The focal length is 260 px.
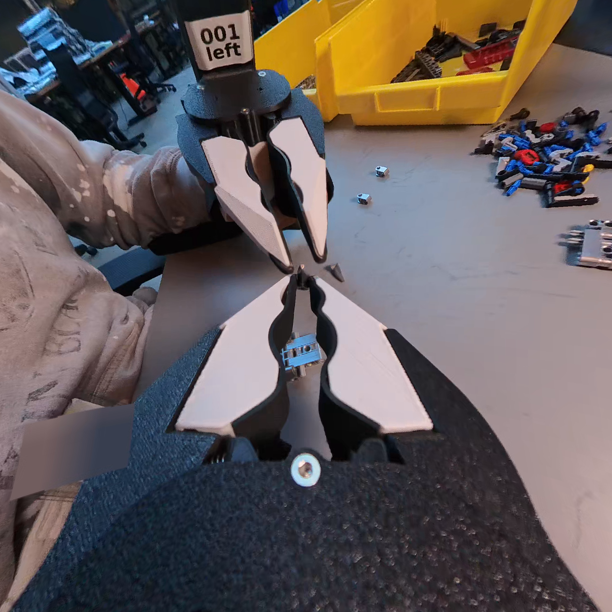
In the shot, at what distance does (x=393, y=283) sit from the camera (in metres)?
0.219

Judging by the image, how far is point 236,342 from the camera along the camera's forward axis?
90 millimetres

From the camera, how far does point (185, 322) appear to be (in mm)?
280

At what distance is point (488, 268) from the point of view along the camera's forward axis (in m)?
0.199

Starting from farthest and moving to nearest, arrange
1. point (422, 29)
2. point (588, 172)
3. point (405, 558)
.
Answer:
point (422, 29) > point (588, 172) > point (405, 558)

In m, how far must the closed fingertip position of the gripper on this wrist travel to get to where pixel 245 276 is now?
0.151

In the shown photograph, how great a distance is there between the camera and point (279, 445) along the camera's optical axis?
0.178 m

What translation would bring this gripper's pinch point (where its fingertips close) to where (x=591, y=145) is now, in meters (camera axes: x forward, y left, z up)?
(0.074, -0.253, 0.128)

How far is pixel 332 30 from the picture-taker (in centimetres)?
34.8

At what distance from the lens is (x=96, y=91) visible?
3.589 m

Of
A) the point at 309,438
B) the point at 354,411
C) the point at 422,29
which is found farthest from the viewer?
the point at 422,29

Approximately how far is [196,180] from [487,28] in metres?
0.509

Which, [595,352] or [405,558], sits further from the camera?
[595,352]

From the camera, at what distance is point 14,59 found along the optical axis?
9.309ft

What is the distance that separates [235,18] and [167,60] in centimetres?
656.7

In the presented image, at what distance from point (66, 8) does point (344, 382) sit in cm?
678.5

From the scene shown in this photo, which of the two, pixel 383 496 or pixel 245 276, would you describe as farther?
pixel 245 276

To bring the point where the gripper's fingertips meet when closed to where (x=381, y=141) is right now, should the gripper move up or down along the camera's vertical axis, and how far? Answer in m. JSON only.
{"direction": "up", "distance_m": 0.206}

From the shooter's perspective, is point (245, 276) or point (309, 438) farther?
point (245, 276)

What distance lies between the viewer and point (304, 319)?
230 mm

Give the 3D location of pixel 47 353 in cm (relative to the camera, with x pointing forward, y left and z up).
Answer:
(20.0, 20.2, -3.7)

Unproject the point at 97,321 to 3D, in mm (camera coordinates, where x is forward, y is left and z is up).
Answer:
(247, 200, -15)

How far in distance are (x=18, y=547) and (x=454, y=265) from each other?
377 mm

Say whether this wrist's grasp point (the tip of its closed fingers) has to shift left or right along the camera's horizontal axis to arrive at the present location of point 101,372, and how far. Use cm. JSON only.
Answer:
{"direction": "left", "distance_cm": 18.8}

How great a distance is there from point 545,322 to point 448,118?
26.8cm

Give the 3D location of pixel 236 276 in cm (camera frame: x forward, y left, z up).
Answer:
(29.4, 7.9, 3.4)

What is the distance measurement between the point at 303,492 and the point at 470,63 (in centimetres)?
52.7
